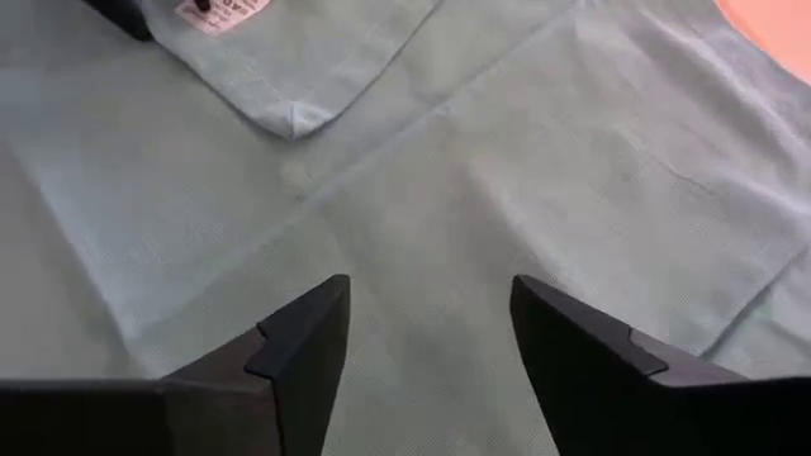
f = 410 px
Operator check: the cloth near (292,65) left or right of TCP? left
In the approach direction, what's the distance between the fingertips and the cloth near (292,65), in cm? 7.0
